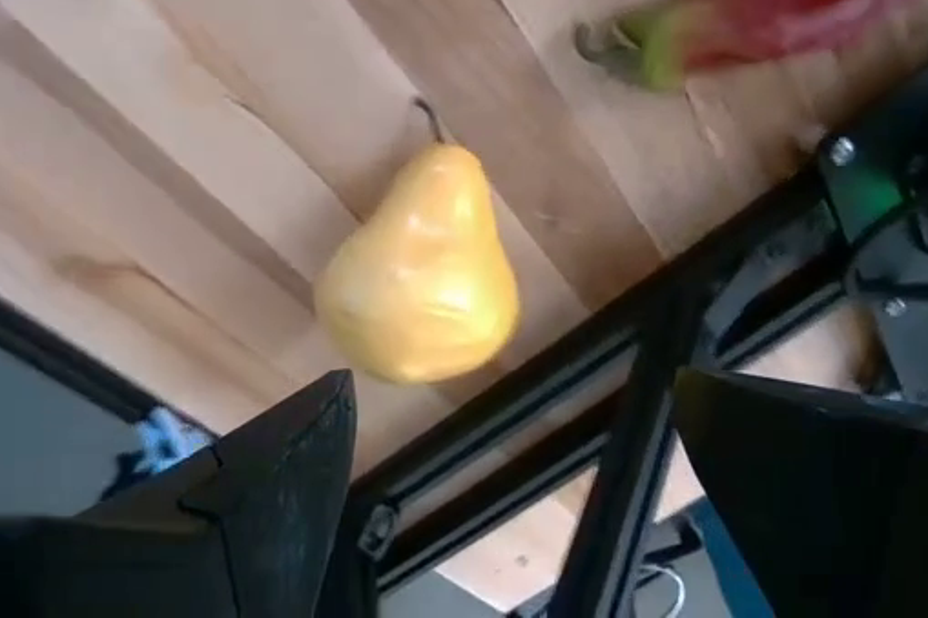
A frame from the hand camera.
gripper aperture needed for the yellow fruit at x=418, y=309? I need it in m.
0.071 m wide.
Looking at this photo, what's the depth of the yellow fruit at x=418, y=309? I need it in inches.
It's 8.4 in away.
